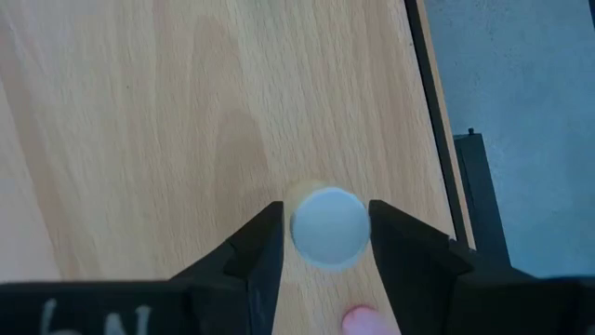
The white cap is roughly 26 mm across.
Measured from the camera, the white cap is 95 mm away.
